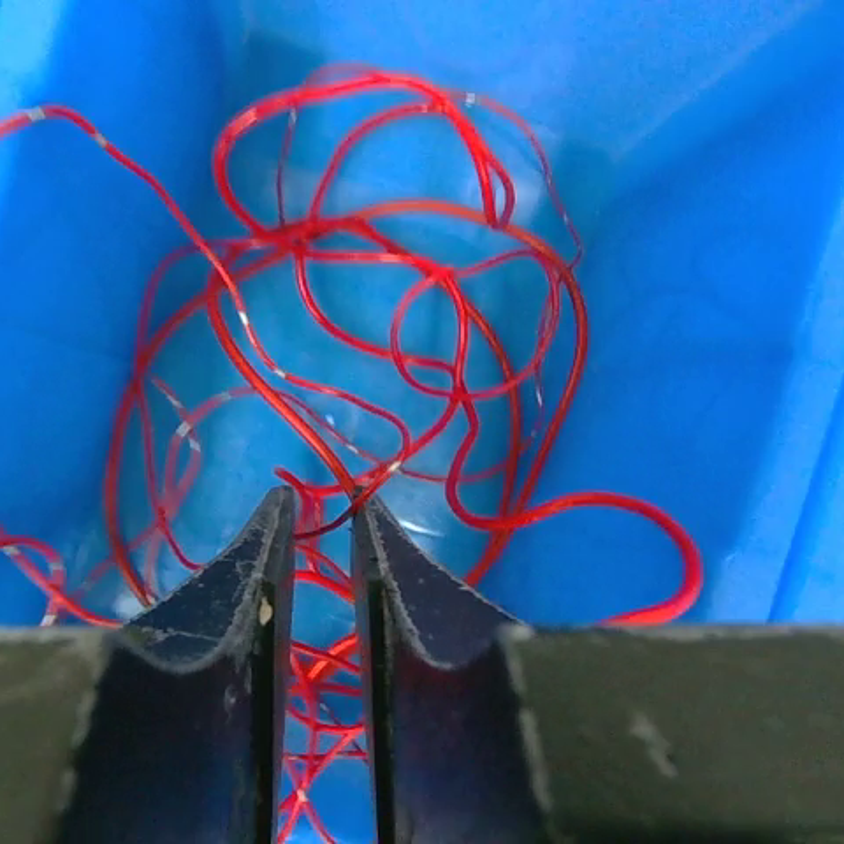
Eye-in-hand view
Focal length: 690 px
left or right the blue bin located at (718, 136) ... right
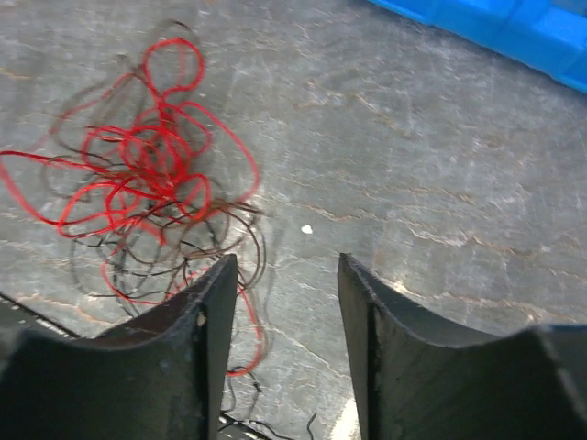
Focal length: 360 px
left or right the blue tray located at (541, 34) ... right
